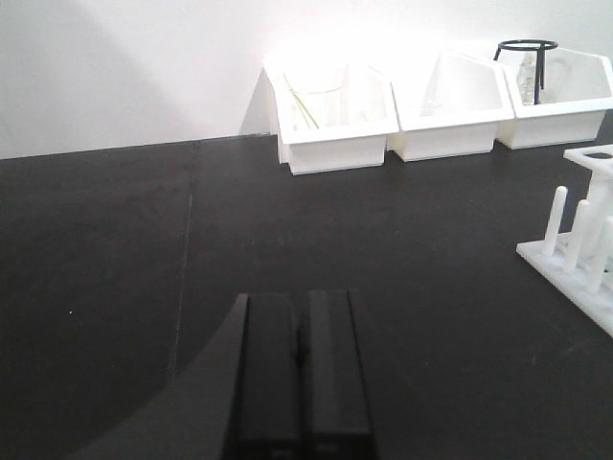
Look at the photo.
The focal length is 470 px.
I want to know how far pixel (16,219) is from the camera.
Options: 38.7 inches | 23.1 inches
23.1 inches
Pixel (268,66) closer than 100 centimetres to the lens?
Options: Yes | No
Yes
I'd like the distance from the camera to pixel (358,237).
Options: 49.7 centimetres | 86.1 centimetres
49.7 centimetres
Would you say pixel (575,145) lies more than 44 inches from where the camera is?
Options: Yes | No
No
